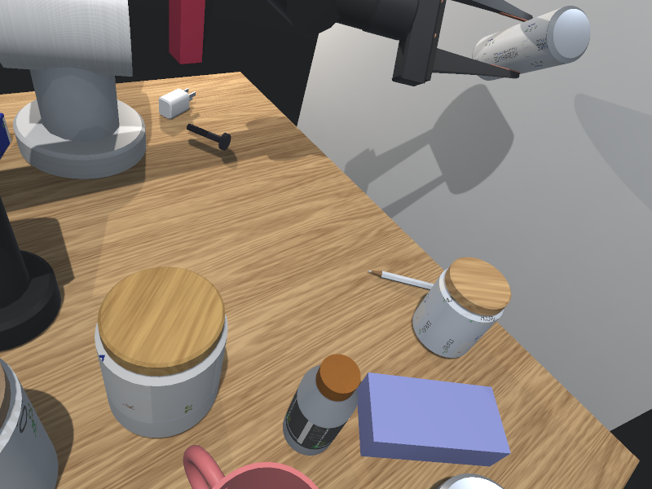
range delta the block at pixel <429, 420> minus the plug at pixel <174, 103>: -9.6 in
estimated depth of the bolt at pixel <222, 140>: 23.5 in
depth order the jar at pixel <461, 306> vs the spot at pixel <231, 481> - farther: The jar at pixel <461, 306>
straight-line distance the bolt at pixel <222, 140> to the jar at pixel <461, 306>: 15.1 in
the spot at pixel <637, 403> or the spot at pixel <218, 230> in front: The spot at pixel <218, 230>
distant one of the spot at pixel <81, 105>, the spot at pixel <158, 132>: The spot at pixel <158, 132>
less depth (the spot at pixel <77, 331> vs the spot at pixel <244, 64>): The spot at pixel <77, 331>
